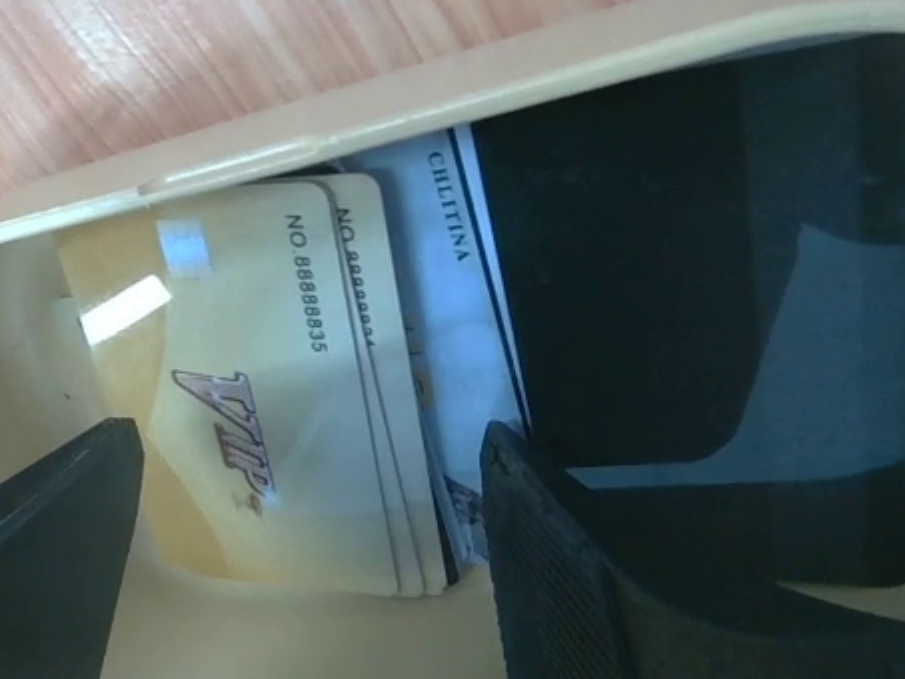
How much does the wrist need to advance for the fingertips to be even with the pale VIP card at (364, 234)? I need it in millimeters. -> about 15 mm
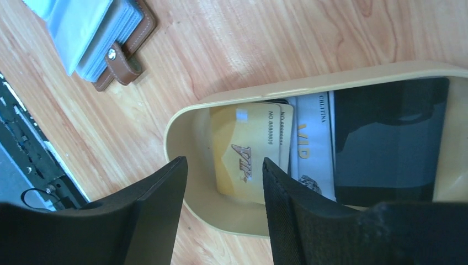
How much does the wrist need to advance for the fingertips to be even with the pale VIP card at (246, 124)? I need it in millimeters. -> about 33 mm
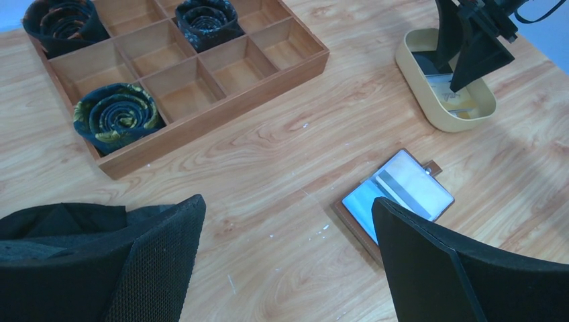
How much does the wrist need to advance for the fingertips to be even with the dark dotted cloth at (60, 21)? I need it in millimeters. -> about 310 mm
